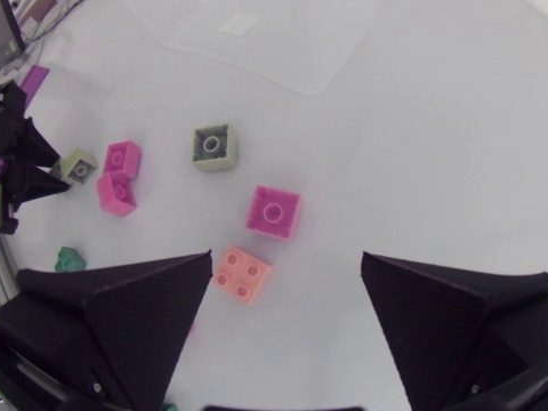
Q: So how far away from us is the small orange four-stud brick near 243,274 in this picture in mm?
A: 170 mm
Q: The point at 122,15 nearer to the lens than the square red brick near 275,214? (Y/N)
A: N
Q: How far is the point at 453,199 from the olive green brick near 215,147 in mm?
A: 193 mm
Q: How far away does the olive green brick near 215,147 sit from the point where this was shot in mm?
A: 192 mm
